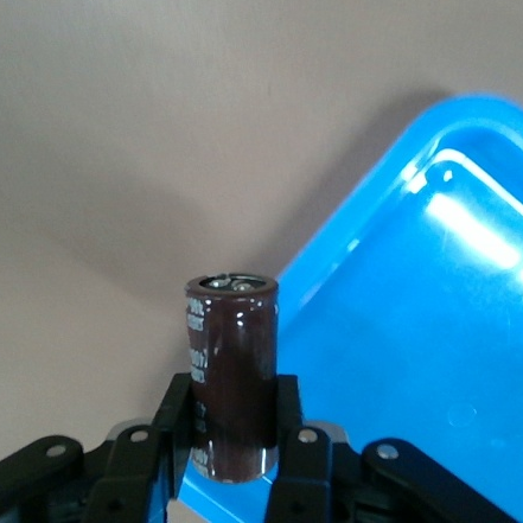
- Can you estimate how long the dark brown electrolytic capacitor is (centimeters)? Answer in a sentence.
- I'd guess 6.8 cm.
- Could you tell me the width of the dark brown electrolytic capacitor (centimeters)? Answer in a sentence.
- It measures about 2.7 cm.
